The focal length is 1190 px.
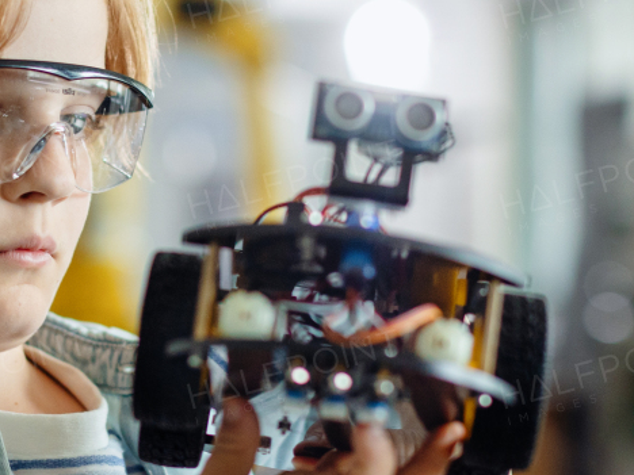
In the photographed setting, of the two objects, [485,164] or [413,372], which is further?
[485,164]

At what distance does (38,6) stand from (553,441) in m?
3.83

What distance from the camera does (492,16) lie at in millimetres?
5134

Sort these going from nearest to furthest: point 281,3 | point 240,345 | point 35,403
point 240,345 < point 35,403 < point 281,3

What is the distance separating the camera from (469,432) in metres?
0.60

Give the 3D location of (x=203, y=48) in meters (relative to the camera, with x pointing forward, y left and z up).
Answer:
(3.78, 0.36, 0.59)

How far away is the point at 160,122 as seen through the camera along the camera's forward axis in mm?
4345

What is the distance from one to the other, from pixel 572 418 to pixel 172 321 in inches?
154

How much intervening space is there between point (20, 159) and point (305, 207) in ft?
0.52

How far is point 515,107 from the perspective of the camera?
5.14m

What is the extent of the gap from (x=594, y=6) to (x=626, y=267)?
1310 mm

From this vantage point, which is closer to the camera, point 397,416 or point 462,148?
point 397,416

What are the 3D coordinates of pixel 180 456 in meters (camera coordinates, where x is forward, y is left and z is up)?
(0.64, 0.07, -0.12)

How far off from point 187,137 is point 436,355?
4.04 metres

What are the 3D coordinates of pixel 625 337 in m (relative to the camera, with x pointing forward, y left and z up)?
(4.16, -1.03, -0.34)

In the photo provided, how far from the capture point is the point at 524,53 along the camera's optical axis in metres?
5.13

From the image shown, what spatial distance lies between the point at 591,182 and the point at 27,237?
157 inches

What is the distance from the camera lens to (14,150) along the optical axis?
640 mm

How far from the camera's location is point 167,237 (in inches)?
179

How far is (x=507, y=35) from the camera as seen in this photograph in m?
5.14

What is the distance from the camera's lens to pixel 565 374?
4368 mm

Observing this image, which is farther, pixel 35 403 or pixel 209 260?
pixel 35 403

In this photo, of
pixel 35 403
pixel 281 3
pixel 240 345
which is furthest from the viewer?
pixel 281 3
